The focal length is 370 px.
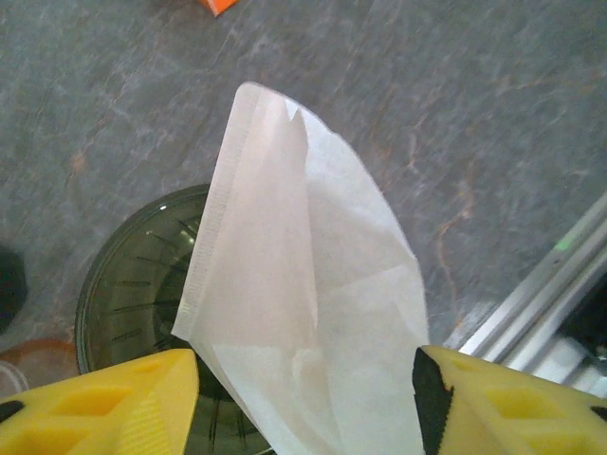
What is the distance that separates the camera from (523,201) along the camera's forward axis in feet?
1.108

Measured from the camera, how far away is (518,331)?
316 mm

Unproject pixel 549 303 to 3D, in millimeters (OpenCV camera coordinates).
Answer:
(217, 65, 320)

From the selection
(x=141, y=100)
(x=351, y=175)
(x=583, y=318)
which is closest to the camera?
(x=351, y=175)

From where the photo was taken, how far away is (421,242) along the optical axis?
1.087 feet

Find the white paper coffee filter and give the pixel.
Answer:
[303, 274]

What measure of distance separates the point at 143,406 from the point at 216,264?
8.4 cm

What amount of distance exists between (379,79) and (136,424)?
36.3cm

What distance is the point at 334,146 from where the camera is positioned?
11.9cm

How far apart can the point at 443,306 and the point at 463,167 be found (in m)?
0.129

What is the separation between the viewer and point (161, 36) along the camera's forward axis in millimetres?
370

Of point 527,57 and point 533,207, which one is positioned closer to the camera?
point 533,207

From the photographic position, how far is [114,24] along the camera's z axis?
373mm

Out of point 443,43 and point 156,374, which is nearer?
point 156,374

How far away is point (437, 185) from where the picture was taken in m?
0.341

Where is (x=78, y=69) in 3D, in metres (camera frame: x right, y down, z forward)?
(-0.217, -0.157, 0.364)

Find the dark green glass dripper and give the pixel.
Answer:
(122,295)

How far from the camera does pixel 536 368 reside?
1.021 feet

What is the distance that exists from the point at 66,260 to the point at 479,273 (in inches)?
14.38
